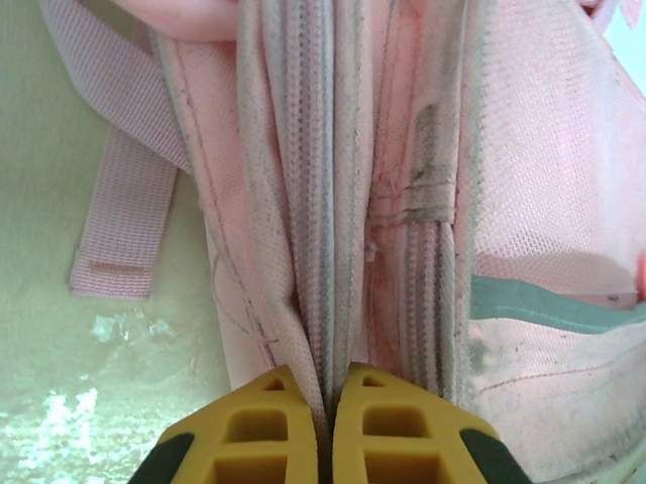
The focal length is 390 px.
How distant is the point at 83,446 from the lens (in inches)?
5.60

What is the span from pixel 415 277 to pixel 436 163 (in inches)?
1.02

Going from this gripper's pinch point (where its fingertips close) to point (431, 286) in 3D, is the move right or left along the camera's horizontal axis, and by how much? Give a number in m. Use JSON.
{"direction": "right", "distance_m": 0.024}

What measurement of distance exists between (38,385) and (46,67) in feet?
0.35

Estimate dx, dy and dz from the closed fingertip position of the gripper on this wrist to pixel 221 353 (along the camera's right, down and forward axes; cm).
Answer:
(-4.2, 1.4, 7.1)

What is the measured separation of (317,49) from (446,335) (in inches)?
2.56

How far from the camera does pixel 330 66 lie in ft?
0.24

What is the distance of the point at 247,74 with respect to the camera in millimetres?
77

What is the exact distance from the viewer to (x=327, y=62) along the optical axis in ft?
0.24

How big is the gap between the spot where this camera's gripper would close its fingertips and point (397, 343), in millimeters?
20

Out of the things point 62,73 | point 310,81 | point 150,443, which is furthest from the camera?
point 150,443

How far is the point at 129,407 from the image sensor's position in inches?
5.87

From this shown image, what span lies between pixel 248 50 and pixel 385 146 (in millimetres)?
38

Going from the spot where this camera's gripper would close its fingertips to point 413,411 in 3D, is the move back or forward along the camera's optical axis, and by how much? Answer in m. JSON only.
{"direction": "back", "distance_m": 0.023}

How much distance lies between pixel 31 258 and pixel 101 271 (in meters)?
0.02

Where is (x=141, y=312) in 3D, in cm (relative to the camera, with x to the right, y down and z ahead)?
(-6.7, 2.7, 14.8)

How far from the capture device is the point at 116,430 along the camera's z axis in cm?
14.7

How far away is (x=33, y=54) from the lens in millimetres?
123

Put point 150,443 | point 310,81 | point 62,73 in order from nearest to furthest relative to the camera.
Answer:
point 310,81 → point 62,73 → point 150,443

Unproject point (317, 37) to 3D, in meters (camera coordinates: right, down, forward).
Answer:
(0.000, -0.037, 0.071)

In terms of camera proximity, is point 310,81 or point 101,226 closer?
point 310,81

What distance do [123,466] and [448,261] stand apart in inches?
5.80

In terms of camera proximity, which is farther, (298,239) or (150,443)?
(150,443)

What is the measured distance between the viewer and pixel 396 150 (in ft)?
0.31

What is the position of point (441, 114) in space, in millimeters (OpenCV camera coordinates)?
(27, -28, 87)

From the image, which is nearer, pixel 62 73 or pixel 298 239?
pixel 298 239

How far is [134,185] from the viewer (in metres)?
0.14
